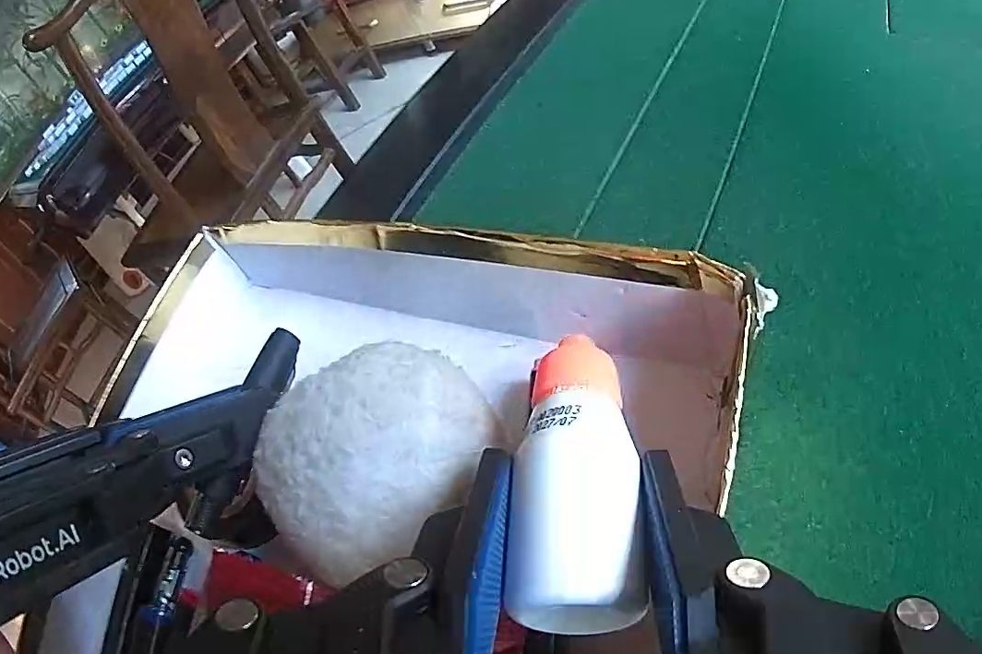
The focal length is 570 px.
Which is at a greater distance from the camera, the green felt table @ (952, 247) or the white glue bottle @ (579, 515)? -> The green felt table
